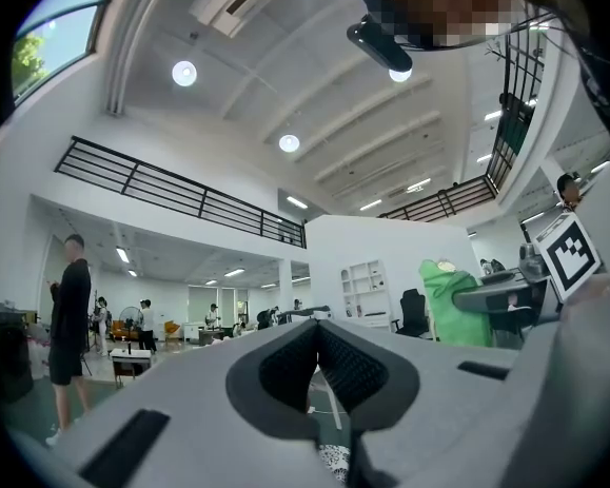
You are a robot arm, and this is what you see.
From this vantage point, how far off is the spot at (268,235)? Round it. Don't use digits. Four hundred twelve centimetres
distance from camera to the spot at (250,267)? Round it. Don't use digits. Four hundred eighty-nine centimetres
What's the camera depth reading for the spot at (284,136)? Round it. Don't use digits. Three hundred forty-three centimetres
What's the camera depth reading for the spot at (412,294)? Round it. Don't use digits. Two hundred fifty-six centimetres
